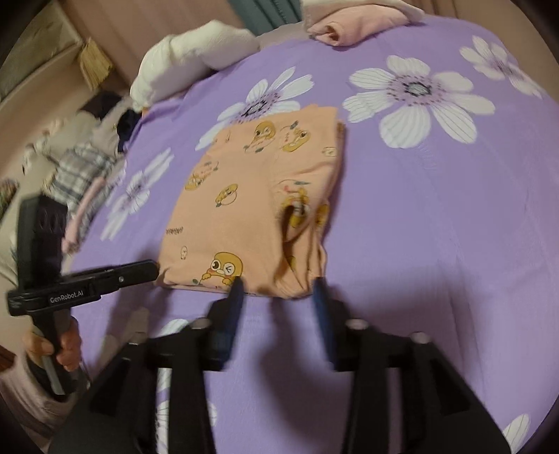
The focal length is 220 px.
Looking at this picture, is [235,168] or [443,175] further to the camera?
[235,168]

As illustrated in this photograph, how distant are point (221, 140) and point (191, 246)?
17.4cm

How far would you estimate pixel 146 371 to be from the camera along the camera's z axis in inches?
1.96

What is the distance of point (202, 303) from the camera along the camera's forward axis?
167mm

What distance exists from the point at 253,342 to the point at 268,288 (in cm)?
4.0

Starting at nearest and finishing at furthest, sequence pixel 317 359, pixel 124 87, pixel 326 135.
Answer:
pixel 317 359 → pixel 326 135 → pixel 124 87

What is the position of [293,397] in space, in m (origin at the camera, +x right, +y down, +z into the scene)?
(0.008, 0.102, 0.101)

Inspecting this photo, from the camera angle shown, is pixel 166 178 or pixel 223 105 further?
pixel 223 105

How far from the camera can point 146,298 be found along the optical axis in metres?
0.205

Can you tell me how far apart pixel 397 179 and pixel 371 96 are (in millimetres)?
159

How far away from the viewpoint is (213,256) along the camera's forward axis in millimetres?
160

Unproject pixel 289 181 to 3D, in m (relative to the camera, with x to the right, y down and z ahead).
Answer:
(0.007, -0.033, 0.155)

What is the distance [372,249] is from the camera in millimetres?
133

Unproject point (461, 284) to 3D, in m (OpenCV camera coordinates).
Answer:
(0.109, 0.034, 0.093)

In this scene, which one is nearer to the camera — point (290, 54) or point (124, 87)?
point (290, 54)

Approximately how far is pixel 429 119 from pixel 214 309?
0.259 m

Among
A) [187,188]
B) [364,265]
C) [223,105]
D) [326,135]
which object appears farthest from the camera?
[223,105]

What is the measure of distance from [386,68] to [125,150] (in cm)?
89.5

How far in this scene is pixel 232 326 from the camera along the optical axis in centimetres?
7.9

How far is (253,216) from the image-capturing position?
15.1cm

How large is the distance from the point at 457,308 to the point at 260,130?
0.849 ft

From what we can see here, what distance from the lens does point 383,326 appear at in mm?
104

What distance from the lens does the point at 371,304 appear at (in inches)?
4.50
